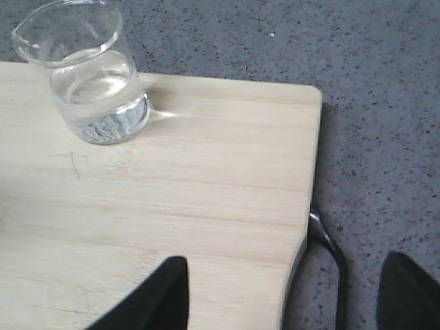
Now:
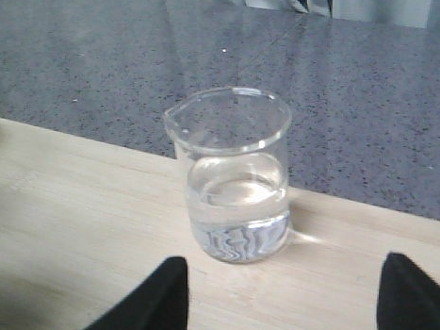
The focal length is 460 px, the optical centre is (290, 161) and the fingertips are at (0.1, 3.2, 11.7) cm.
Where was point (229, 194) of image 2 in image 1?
[92, 91]
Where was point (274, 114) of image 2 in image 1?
[108, 17]
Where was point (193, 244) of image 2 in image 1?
[72, 136]
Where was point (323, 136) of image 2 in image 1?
[179, 17]
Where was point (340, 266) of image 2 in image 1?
[193, 131]
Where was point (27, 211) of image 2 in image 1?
out of view
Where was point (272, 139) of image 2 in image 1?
[111, 40]
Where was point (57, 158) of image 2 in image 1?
out of view
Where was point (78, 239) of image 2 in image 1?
out of view
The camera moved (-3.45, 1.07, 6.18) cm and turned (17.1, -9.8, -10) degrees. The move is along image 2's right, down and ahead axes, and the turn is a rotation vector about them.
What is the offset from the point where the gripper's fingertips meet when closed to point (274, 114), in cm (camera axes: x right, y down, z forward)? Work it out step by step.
In image 1: (108, 17)
Lens distortion: small
Without the rotation = (108, 17) rotated by (-17.1, 9.8, 10) degrees = (214, 142)
Parallax in x = 214 - 274 = -60 px
Pixels from centre = 214 - 290 = -76 px
Depth = (focal length * move right - pixels from centre * move ahead) / parallax = (460 * (-3.45) - (-76) * 6.18) / (-60) = (-1587 - (-469.68)) / (-60) = -1117.32 / (-60) = 18.6 cm
Right of the camera = (x - centre x) * depth / focal length = (274 - 290) * 18.6 / 460 = -0.6 cm
Down from the camera = (y - centre y) * depth / focal length = (114 - 161) * 18.6 / 460 = -1.9 cm
Offset = (right, down, depth) - fingertips = (-0.6, -1.9, 18.6) - (0.1, 3.2, 11.7) = (-0.7, -5.1, 6.9) cm
If I closed now, would that point be between the fingertips? no
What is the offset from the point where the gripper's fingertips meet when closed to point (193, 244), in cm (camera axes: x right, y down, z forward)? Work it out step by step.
In image 1: (72, 136)
Lens distortion: small
Without the rotation = (72, 136) rotated by (-17.1, 9.8, 10) degrees = (155, 243)
Parallax in x = 155 - 193 = -38 px
Pixels from centre = 155 - 290 = -135 px
Depth = (focal length * move right - pixels from centre * move ahead) / parallax = (460 * (-3.45) - (-135) * 6.18) / (-38) = (-1587 - (-834.3)) / (-38) = -752.7 / (-38) = 19.8 cm
Right of the camera = (x - centre x) * depth / focal length = (193 - 290) * 19.8 / 460 = -4.2 cm
Down from the camera = (y - centre y) * depth / focal length = (244 - 161) * 19.8 / 460 = 3.6 cm
Offset = (right, down, depth) - fingertips = (-4.2, 3.6, 19.8) - (0.1, 3.2, 11.7) = (-4.3, 0.4, 8.1) cm
If I closed now, would that point be between the fingertips? no
